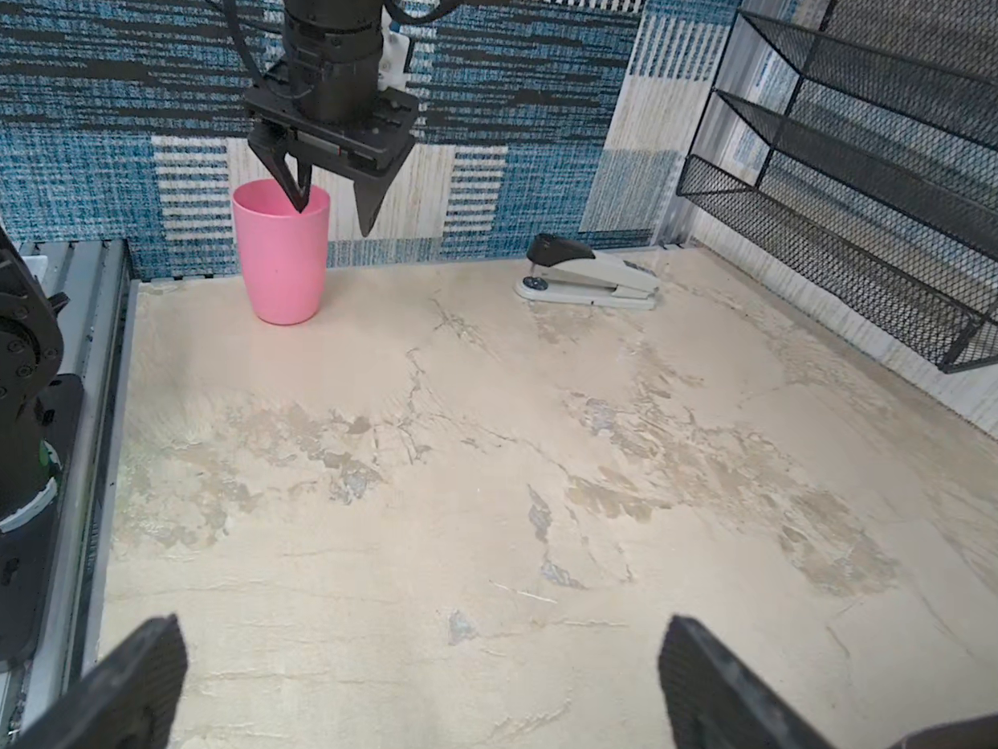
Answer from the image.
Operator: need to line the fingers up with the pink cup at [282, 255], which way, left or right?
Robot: left
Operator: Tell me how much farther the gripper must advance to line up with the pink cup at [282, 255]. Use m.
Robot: Around 0.368 meters to go.
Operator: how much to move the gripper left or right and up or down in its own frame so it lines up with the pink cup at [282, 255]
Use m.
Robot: It's 0.118 meters left and 0.047 meters down.
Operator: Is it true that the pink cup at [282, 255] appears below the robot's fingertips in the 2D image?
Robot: No.
